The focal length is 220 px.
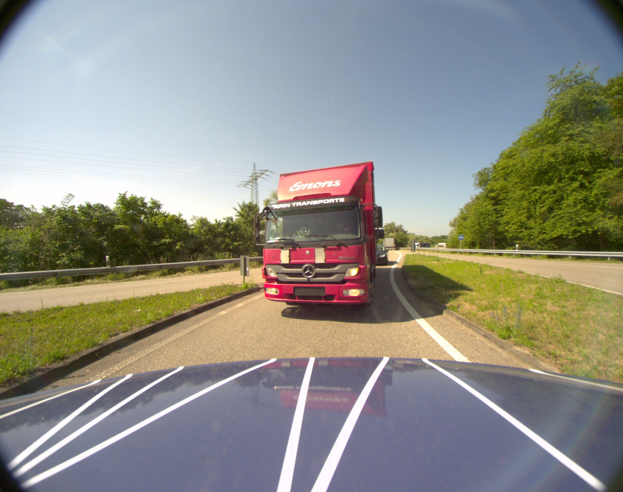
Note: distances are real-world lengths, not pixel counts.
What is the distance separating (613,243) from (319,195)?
30.9 m

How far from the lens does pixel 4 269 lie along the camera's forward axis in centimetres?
1454

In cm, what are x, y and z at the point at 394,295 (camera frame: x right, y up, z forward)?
(258, -148, 694)

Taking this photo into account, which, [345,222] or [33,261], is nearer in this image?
[345,222]

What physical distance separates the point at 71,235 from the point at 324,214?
68.9 feet

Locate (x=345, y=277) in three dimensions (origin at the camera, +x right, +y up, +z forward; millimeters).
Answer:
(607, -527, 4043)

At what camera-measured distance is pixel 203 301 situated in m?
6.14

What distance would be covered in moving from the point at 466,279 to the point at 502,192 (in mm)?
31152

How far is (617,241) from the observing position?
19040mm

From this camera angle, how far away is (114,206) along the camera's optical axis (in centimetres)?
1511

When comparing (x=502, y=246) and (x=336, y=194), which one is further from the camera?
(x=502, y=246)

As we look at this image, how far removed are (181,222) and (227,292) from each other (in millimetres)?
14692

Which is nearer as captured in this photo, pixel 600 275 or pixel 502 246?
pixel 600 275

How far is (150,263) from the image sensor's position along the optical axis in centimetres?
1812

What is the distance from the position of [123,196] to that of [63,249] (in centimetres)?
564

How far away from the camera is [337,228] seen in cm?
519

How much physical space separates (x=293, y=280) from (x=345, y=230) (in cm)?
190

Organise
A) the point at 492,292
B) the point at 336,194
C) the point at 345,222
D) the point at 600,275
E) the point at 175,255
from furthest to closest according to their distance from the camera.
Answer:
the point at 175,255
the point at 600,275
the point at 492,292
the point at 345,222
the point at 336,194

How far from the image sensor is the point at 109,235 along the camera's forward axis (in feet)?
52.3

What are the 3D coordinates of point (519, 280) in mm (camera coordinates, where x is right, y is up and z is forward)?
(7287, -1142, 7701)

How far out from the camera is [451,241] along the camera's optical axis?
41.3 meters

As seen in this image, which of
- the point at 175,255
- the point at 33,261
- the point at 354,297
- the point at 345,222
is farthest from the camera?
the point at 175,255

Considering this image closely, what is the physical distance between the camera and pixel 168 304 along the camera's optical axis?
6094 millimetres
